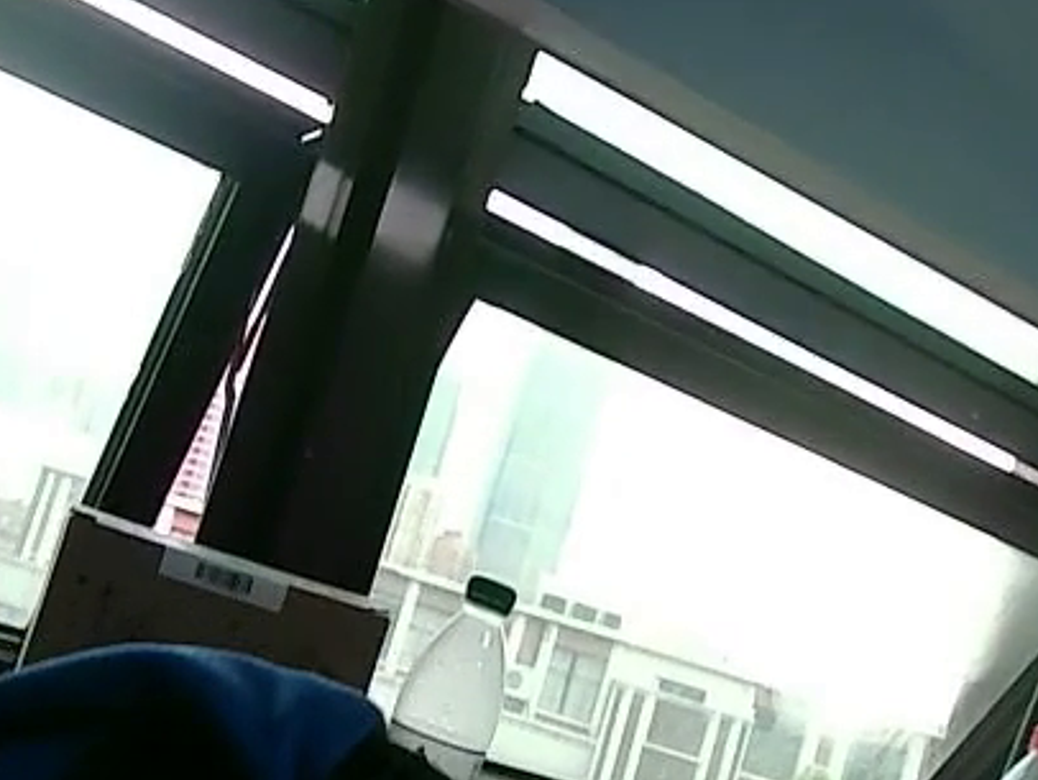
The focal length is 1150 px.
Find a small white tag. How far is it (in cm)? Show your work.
Pixel: (200, 571)
Endpoints: (162, 558), (281, 597)
Apparent size = sqrt((281 - 162)^2 + (597 - 558)^2) = 125 px
True size ≈ 6.4 cm
Distance = focal length * true size / apparent size = 1150 * 6.4 / 125 = 58.9 cm
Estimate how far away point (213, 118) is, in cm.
76.5
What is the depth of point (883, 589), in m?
1.045
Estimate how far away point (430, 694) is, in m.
0.735
